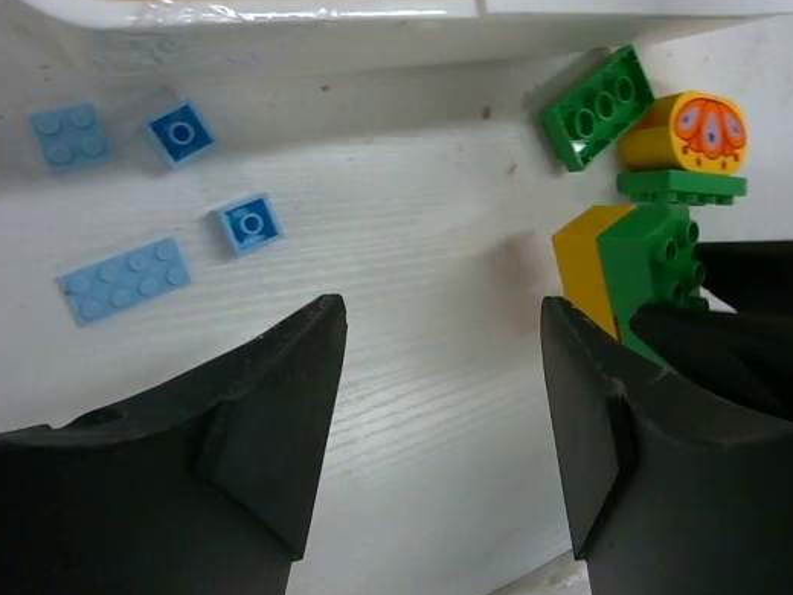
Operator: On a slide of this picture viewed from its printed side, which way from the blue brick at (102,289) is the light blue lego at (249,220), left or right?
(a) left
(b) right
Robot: b
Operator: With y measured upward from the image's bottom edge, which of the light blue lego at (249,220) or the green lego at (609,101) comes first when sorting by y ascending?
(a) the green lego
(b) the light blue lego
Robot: b
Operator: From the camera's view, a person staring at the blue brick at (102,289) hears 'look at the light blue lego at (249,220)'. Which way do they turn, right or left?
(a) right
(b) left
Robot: a
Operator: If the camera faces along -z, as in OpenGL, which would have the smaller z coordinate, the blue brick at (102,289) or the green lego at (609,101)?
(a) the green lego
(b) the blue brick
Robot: a
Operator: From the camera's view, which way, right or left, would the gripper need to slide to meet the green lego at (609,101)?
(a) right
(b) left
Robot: a
